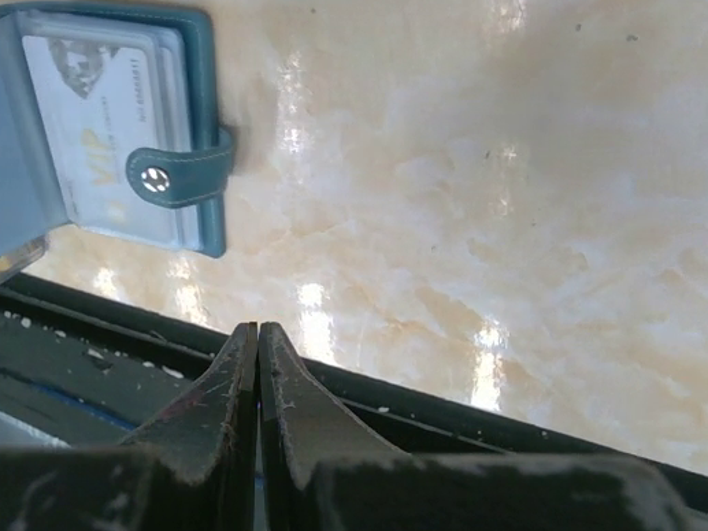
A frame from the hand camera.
**At what distance from the camera does pixel x=281, y=145 appear?**
The depth is 22 cm.

**Tell me the distance from the camera to pixel x=466, y=91.**
That's 18 cm.

**What's the distance between pixel x=281, y=145 and pixel x=433, y=171?**
It comes to 6 cm.

